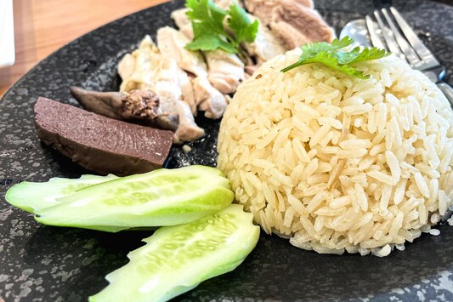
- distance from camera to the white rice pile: 295 mm.
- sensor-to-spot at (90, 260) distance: 273 mm.
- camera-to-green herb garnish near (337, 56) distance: 309 mm.
